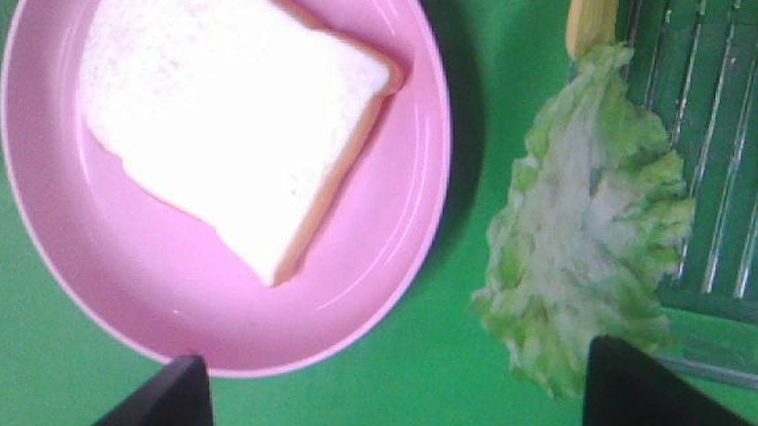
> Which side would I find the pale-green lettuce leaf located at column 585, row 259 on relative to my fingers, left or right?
right
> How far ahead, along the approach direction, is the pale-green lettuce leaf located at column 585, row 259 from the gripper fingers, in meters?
0.101
